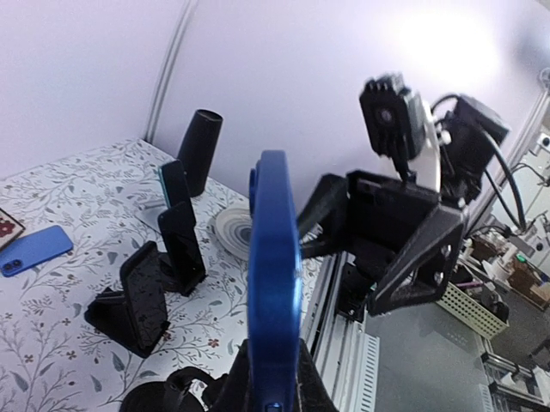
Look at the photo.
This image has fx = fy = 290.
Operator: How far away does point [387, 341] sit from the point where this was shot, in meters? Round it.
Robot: I'd say 0.55 meters.
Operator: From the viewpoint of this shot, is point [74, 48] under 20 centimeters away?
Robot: No.
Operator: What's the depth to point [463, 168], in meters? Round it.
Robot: I'd estimate 0.21 meters.
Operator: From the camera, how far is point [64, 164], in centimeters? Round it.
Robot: Maybe 61 centimeters.
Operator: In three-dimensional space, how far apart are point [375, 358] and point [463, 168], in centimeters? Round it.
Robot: About 44 centimeters.
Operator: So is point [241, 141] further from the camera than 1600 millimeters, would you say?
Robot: No.
